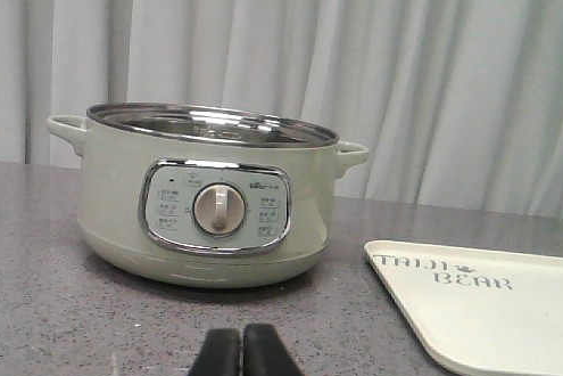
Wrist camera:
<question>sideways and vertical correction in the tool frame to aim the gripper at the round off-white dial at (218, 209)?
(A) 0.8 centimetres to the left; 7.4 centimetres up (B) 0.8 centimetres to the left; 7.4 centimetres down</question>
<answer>(B)</answer>
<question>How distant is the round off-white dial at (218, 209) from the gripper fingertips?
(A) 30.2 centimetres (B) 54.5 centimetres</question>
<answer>(A)</answer>
